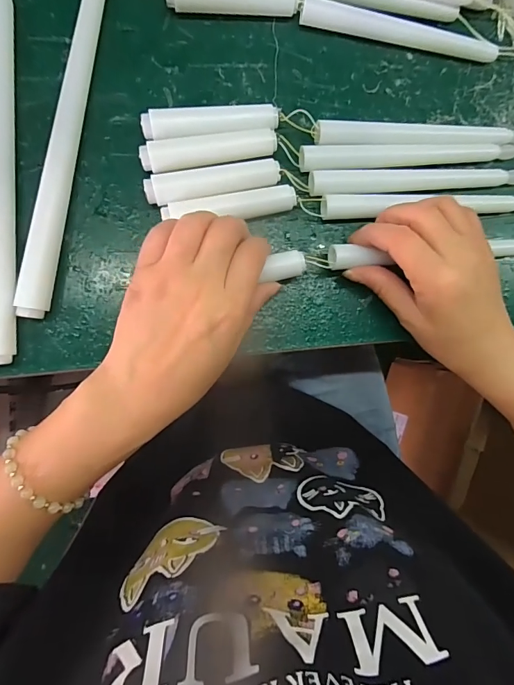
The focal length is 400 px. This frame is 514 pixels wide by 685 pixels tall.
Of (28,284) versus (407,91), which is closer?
(28,284)

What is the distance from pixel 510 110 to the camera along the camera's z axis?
0.287 m

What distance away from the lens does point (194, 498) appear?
36.3 cm

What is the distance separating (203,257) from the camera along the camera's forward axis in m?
0.215

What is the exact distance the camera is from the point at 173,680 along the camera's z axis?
19.1cm

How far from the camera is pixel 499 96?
0.286 m

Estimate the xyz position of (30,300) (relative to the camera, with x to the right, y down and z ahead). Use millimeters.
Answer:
(-138, -26, 248)

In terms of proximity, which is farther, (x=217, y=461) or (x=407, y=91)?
(x=217, y=461)

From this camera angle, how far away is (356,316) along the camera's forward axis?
282 millimetres

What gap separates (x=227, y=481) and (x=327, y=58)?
14.26 inches

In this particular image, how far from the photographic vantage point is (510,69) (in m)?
0.286

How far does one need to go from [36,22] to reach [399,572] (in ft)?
1.361

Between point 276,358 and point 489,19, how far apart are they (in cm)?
37.9

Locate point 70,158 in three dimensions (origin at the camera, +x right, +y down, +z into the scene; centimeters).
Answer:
(-11.9, -11.9, 25.4)

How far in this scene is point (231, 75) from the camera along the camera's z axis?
0.268 m

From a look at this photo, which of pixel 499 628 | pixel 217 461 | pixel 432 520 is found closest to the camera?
pixel 499 628

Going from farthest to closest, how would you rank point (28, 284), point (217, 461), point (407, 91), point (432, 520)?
point (217, 461)
point (432, 520)
point (407, 91)
point (28, 284)

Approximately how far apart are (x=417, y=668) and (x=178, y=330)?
0.200m

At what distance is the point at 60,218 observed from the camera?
255 mm

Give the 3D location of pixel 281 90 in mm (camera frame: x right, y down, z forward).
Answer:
(17, -178, 270)

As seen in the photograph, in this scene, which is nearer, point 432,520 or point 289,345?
point 289,345

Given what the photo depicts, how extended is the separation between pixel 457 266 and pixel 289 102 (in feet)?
0.538

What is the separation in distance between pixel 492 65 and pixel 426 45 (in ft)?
0.184
